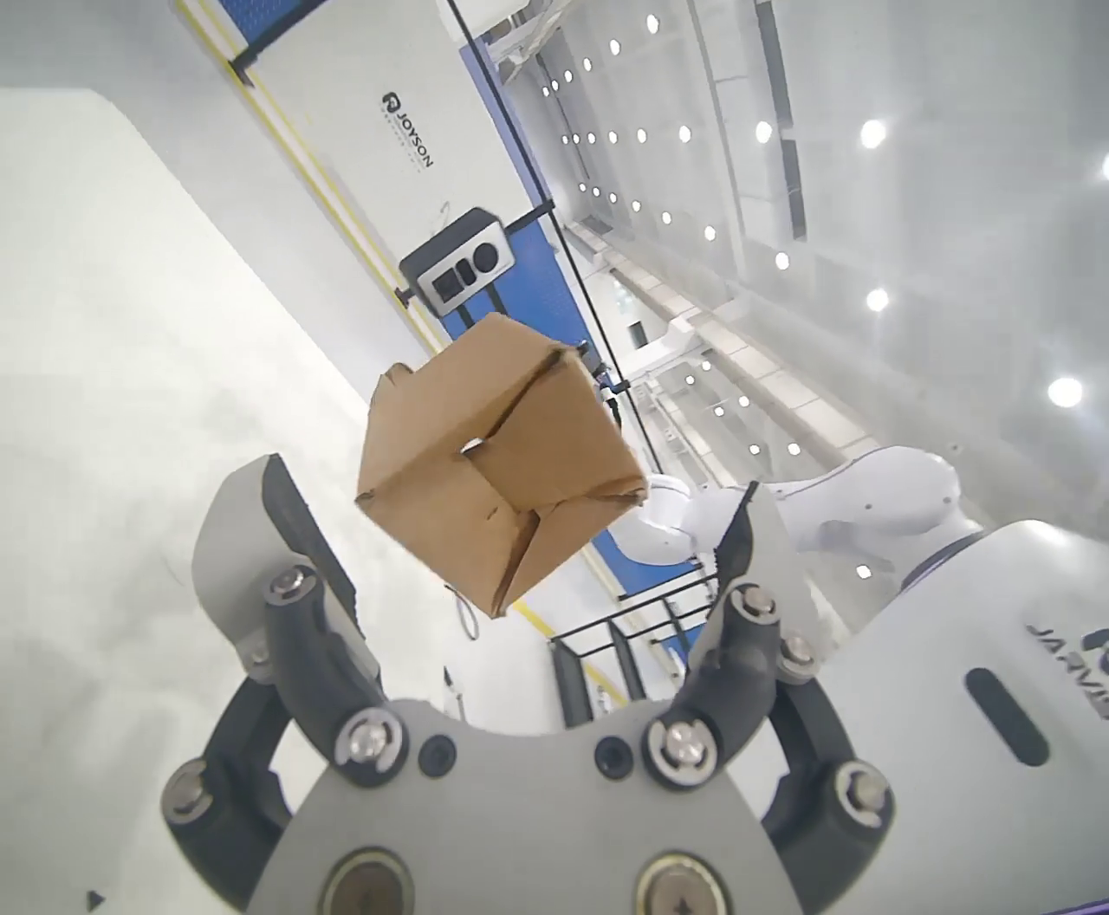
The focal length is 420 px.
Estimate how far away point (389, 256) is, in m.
2.644
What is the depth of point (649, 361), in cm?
574.3
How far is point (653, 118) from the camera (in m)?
5.284
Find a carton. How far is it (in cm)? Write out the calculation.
Location: (496, 464)
Edge pixels: (392, 536), (589, 377)
Span in pixels = sqrt((589 - 392)**2 + (536 - 377)**2) = 253 px
Actual span ~ 8.6 cm
Distance = focal length * actual span / span in pixels = 420 * 8.6 / 253 = 14.3 cm
